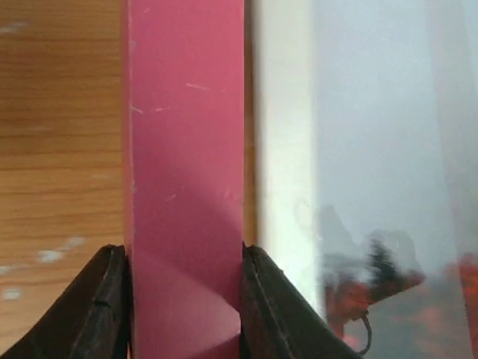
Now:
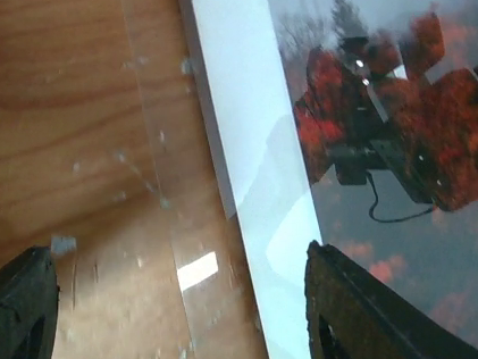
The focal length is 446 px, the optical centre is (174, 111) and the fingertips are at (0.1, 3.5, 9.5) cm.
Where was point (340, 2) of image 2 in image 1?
[378, 247]
